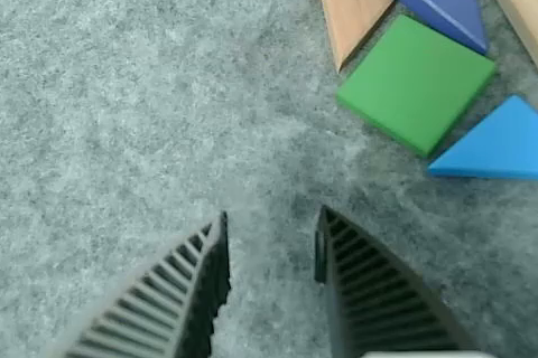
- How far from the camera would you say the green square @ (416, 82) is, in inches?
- 5.8in
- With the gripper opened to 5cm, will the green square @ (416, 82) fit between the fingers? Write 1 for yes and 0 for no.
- 1
